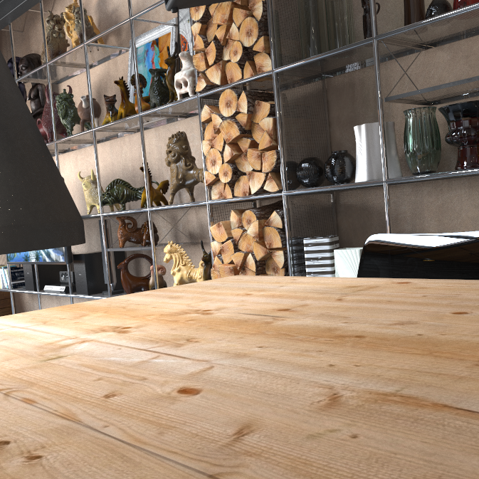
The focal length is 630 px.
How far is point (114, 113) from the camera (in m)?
4.17
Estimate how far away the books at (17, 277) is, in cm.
573.0
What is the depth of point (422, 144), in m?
2.46
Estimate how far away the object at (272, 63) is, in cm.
310.0
